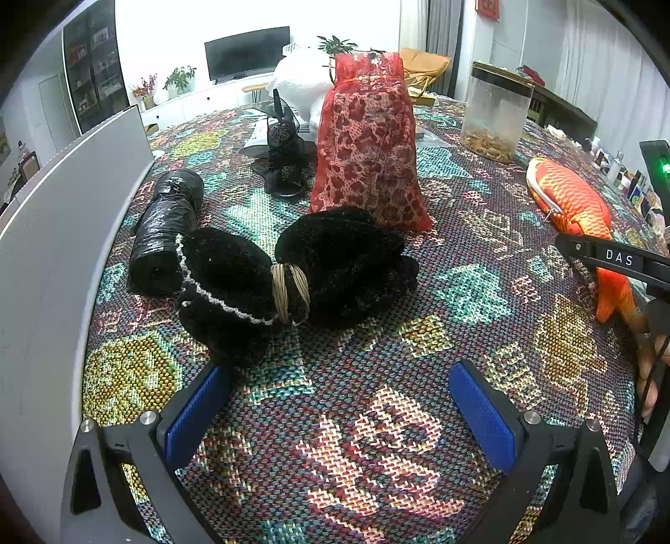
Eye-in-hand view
Point (262, 148) vs point (552, 334): how much deeper into the scene is the first, in cm? Reply in plain English. Seen from the camera, point (262, 148) lies further off than point (552, 334) by about 9.8 cm.
Which one's further back, point (486, 159) or point (269, 385)? Reply in plain English. Out of point (486, 159) and point (269, 385), the one further from the camera is point (486, 159).
Tell me if point (421, 447) is beyond 4.3 cm from the camera. Yes.
How much distance separates the camera from point (307, 98), in cm? Reply in plain English. In camera coordinates, point (307, 98) has a depth of 17.7 cm.
Tell me how far into the scene point (458, 352) sits, measured from the camera. (in cm) Reply in plain English. Point (458, 352) has a depth from the camera of 11.5 cm.
